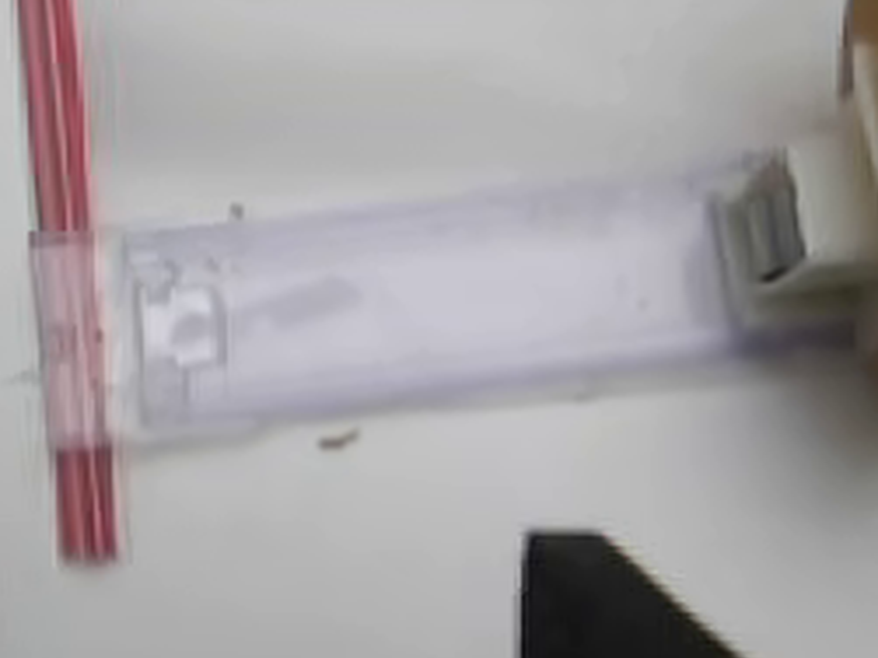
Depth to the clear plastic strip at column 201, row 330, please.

30.2 cm.

